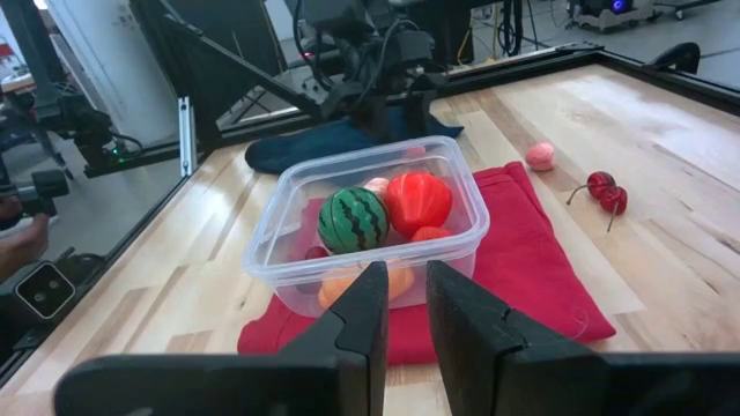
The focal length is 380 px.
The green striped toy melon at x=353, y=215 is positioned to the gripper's left.
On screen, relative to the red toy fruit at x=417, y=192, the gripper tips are lower.
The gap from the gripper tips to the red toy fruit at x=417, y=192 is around 8 inches.
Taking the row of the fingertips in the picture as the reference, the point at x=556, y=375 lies below it.
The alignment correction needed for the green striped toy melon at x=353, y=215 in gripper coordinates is 1 inch left and 2 inches down.
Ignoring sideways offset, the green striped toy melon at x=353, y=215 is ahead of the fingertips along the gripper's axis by 7 inches.
